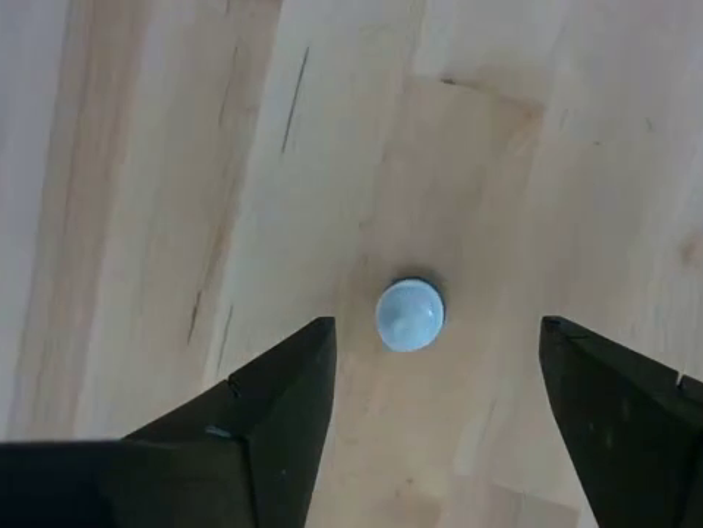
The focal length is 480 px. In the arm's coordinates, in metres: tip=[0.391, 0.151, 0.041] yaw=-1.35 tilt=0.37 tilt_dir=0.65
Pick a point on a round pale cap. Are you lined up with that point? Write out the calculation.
Round pale cap: at (410, 317)
Spot straight below the gripper: (457, 318)
Offset right in the picture ≈ -0.009 m
Offset up in the picture ≈ 0.005 m
Picture right, in the arm's axes = (cos(yaw), sin(yaw)) = (cos(-1.35), sin(-1.35)) = (0.219, -0.976)
Picture up, in the arm's axes = (-sin(yaw), cos(yaw)) = (0.976, 0.219)
Move = offset right · picture right + offset up · picture up = -0.009 · (0.219, -0.976) + 0.005 · (0.976, 0.219) = (0.003, 0.010) m
Goal = tip + move = (0.391, 0.151) + (0.003, 0.010) = (0.394, 0.161) m
Length of the move = √(0.003² + 0.010²) = 0.010 m
Lined up (within 0.02 m)? 0.010 < 0.02, so yes
